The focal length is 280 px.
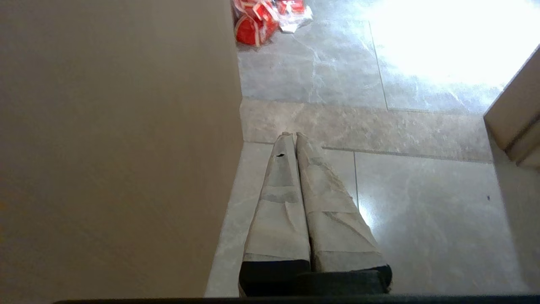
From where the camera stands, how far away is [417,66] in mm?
1319

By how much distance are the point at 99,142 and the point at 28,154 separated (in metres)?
0.076

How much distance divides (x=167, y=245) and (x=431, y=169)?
859 mm

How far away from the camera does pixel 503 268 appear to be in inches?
28.22

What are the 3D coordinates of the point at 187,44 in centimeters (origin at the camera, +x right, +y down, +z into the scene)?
(-14.4, -19.6, 48.1)

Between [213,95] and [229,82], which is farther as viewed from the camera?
[229,82]

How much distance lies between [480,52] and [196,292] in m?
1.671

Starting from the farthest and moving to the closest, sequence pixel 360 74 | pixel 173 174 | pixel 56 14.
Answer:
pixel 360 74, pixel 173 174, pixel 56 14

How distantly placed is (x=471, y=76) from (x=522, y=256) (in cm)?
85.9

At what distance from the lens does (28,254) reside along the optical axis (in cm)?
21.6

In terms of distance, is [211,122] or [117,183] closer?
[117,183]

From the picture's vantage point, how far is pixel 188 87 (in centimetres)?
50.1

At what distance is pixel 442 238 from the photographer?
771 mm

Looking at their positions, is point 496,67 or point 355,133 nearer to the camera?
point 355,133

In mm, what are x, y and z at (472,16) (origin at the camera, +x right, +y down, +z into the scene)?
(1218, -841, 1639)

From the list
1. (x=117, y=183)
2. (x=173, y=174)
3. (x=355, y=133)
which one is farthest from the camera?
(x=355, y=133)

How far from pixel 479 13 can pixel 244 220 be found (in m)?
1.912

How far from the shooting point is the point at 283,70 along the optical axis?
1.314m

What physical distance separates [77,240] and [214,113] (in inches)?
17.50

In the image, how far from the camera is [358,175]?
913 millimetres

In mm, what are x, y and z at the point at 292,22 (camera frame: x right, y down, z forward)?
(132, -771, 1577)

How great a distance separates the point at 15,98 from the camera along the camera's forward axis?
0.648 ft

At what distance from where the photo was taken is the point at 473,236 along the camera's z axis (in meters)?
0.774
